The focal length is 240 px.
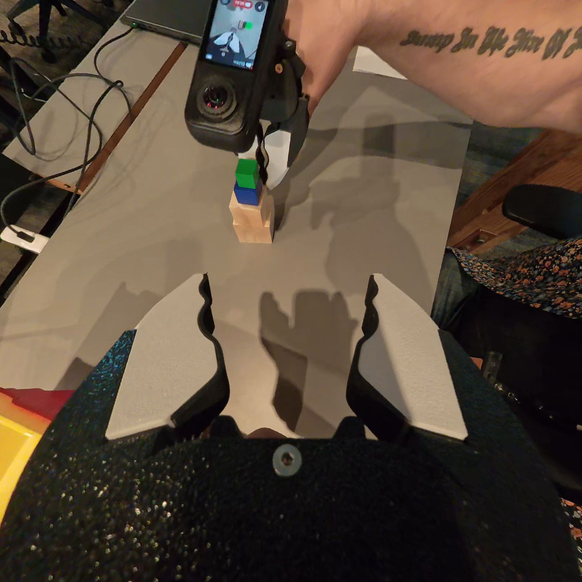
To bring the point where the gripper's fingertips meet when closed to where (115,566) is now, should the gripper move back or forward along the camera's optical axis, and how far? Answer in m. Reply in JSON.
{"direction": "back", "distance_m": 0.106}

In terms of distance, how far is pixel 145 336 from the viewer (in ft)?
0.273

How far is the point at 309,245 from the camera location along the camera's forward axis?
376 mm

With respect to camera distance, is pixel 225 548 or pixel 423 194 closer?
pixel 225 548

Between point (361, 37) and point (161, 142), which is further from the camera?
point (161, 142)

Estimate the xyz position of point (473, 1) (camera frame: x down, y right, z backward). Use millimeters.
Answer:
(-246, 155, -207)

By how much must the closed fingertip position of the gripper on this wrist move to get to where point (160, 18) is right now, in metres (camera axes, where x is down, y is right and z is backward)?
(-0.541, -0.263, -0.350)

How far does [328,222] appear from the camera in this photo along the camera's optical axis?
0.387 meters

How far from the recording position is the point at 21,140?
42.4cm

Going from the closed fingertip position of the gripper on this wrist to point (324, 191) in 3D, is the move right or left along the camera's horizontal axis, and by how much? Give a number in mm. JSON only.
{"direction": "right", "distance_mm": 56}

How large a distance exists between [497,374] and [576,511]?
143mm

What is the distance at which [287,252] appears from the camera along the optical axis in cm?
37.3

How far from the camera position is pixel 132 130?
17.20 inches

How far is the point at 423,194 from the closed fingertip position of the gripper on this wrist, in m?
0.368

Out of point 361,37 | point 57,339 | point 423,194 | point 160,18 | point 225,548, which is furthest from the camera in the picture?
point 160,18

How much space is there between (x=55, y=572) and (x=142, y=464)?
16 millimetres

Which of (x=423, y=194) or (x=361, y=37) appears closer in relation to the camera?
(x=361, y=37)

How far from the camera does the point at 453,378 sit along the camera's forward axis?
7.0 cm

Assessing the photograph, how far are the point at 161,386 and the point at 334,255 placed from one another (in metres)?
0.330

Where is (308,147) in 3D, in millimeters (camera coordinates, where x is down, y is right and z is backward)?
(-251, 31, -427)

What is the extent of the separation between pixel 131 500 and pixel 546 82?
41.2cm

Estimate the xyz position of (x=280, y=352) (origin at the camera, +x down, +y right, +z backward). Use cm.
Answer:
(8.4, -1.4, -33.2)

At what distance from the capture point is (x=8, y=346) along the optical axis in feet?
1.093

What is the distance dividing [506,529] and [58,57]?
103.24 inches

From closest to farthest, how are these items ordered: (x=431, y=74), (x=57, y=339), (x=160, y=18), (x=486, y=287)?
(x=431, y=74)
(x=57, y=339)
(x=486, y=287)
(x=160, y=18)

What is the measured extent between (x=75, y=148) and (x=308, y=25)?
1.489ft

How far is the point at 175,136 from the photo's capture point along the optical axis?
1.423 feet
